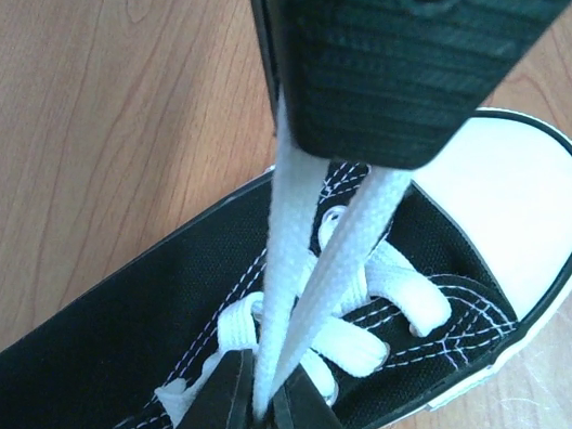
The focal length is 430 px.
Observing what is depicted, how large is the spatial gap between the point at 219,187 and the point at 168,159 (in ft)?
0.086

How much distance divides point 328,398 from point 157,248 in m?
0.069

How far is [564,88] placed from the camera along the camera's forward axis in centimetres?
19.0

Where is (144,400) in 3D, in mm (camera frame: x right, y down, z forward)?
(-40, 52, 114)

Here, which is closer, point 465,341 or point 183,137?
point 465,341

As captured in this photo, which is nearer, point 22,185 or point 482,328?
point 482,328

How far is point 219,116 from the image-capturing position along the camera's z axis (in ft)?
0.609

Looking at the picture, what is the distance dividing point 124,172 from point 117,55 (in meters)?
0.066

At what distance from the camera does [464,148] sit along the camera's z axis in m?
0.130

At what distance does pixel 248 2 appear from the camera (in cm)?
21.4

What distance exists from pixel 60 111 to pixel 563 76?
224 millimetres

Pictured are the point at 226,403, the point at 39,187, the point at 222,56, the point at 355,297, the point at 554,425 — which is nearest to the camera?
the point at 226,403

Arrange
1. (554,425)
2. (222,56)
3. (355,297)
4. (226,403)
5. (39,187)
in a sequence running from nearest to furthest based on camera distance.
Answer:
(226,403) < (355,297) < (554,425) < (39,187) < (222,56)

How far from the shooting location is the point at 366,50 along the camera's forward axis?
0.121 ft

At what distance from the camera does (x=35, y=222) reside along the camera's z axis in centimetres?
16.5

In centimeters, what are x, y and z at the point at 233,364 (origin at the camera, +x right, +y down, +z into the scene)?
(-1.1, 3.0, 8.4)

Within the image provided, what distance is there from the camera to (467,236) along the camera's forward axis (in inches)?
4.48

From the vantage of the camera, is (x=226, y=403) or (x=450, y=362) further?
(x=450, y=362)

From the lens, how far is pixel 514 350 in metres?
0.116

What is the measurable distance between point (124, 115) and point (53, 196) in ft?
0.155

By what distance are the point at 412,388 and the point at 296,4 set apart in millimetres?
103

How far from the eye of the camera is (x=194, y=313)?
124 mm

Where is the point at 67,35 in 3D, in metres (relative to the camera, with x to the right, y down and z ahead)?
(-0.110, -0.090, 0.207)
